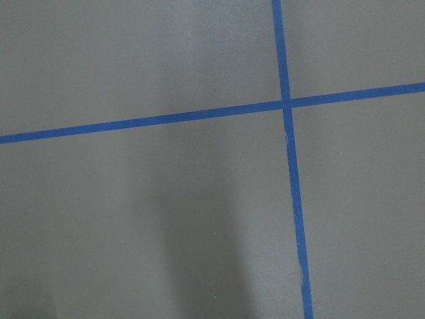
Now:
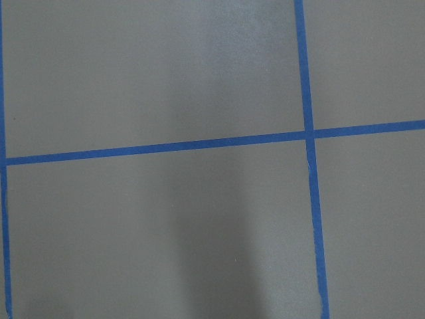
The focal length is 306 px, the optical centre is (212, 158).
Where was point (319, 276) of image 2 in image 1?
[299, 246]
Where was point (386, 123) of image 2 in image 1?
[363, 90]
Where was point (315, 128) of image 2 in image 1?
[291, 97]
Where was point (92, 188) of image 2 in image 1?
[67, 166]
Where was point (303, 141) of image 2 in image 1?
[281, 110]
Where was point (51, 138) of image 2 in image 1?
[24, 116]
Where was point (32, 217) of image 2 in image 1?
[6, 198]
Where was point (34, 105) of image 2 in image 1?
[5, 83]
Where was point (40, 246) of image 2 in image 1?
[15, 228]
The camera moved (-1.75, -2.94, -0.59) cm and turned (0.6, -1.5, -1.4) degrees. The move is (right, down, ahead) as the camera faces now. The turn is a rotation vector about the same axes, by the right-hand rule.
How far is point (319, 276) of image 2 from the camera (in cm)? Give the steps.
Same point in image 1: (299, 246)
Lens distortion: small
Corrected for the turn = (299, 246) rotated by (-0.6, 1.5, 1.4) degrees = (306, 252)
Disparity in y = 252 - 276 = -24 px
Pixels from centre = 252 - 158 = 94 px
Depth = (focal length * move down - pixels from centre * move ahead) / disparity = (306 * (-2.94) - 94 * (-0.59)) / (-24) = (-899.64 - (-55.46)) / (-24) = -844.18 / (-24) = 35.2 cm
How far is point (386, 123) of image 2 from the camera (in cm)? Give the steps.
Same point in image 1: (363, 90)
Lens distortion: small
Corrected for the turn = (363, 90) rotated by (-0.6, 1.5, 1.4) degrees = (374, 96)
Disparity in y = 96 - 123 = -27 px
Pixels from centre = 96 - 158 = -62 px
Depth = (focal length * move down - pixels from centre * move ahead) / disparity = (306 * (-2.94) - (-62) * (-0.59)) / (-27) = (-899.64 - 36.58) / (-27) = -936.22 / (-27) = 34.7 cm
